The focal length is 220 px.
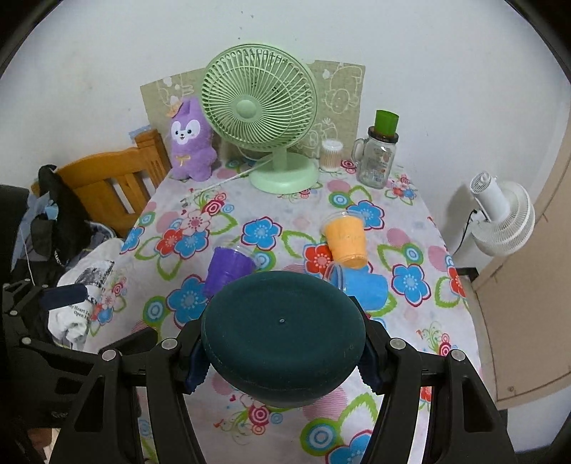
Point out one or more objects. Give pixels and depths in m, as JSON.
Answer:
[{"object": "green fan", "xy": [258, 104], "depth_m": 0.297}, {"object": "bench", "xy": [110, 166], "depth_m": 0.555}, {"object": "dark teal cup", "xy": [281, 332], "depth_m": 0.072}]

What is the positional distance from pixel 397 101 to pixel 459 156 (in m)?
0.321

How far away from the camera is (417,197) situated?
48.8 cm

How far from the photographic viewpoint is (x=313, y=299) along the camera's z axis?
8.3cm

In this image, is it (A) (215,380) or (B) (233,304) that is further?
(A) (215,380)

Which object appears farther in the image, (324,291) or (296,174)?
(296,174)

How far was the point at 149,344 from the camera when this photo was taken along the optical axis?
12.1 centimetres

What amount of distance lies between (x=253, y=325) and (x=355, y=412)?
263mm

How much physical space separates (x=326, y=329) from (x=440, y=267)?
40.7 centimetres

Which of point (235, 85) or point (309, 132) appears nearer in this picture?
point (235, 85)

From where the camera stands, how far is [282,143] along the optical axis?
38.6 centimetres

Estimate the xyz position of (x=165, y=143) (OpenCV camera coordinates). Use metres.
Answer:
(-0.368, -0.313, 0.560)

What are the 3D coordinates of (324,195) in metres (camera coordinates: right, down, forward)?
(0.093, -0.112, 0.488)

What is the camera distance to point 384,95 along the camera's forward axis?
17.20 inches

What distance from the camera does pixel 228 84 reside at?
10.82 inches

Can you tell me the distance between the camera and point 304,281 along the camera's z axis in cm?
8.9

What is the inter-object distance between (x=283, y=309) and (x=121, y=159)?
766 mm

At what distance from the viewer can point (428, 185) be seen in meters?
0.639
